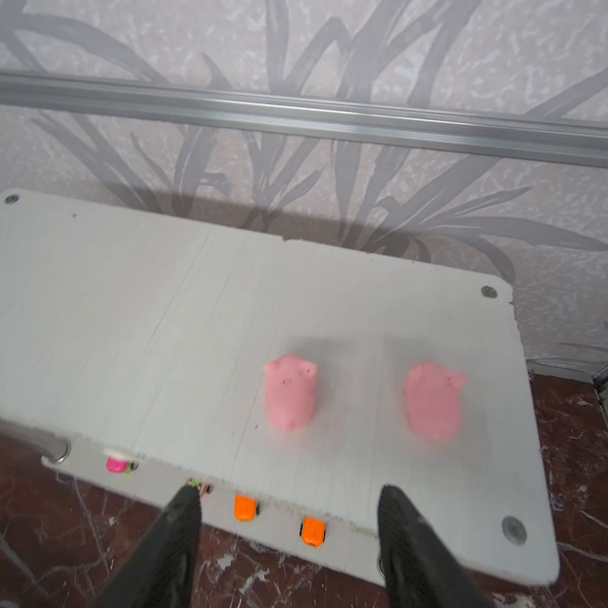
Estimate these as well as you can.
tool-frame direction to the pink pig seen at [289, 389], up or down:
down
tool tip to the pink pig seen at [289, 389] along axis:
9.9 cm
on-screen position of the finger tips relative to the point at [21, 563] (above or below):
above
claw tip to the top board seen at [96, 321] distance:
22.6 cm
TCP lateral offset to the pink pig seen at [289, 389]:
right 0.5 cm
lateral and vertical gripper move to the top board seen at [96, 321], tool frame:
left 14.2 cm, down 4.2 cm
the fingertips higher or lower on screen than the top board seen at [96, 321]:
lower
